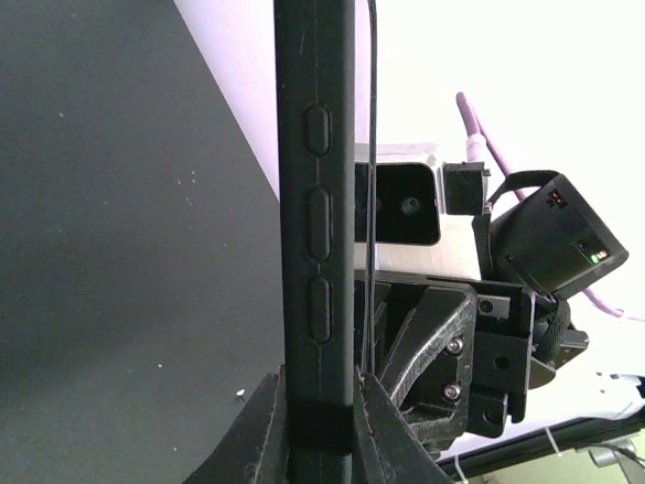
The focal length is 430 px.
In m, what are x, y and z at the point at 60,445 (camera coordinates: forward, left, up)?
(0.234, 0.146, -0.113)

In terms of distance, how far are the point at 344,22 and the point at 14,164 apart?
31.5 centimetres

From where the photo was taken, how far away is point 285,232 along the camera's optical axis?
0.071 m

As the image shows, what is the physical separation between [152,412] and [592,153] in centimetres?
67.3

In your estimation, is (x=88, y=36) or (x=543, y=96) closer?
(x=88, y=36)

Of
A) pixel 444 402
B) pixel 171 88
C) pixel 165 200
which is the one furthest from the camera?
pixel 171 88

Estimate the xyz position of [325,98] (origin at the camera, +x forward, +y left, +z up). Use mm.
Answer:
(64, 0, 21)

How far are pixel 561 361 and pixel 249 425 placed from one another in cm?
30.0

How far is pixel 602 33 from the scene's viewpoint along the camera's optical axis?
0.619 meters

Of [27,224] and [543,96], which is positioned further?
[543,96]

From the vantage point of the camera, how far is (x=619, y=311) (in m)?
0.367

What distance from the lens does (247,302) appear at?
0.480 metres

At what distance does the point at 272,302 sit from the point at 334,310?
0.470 meters

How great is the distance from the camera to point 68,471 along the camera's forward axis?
0.232 m

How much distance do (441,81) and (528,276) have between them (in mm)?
528

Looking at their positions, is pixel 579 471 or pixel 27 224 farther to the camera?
pixel 579 471

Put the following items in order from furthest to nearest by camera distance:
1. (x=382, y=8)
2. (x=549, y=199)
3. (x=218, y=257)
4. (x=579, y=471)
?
(x=579, y=471), (x=382, y=8), (x=218, y=257), (x=549, y=199)

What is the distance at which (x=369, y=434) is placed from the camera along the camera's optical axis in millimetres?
64

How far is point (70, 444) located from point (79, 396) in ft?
0.093

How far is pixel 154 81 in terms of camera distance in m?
0.524

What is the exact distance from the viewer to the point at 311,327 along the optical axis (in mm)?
73

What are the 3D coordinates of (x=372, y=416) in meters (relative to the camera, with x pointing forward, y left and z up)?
(0.070, -0.008, -0.028)

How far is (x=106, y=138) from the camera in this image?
39.1 cm
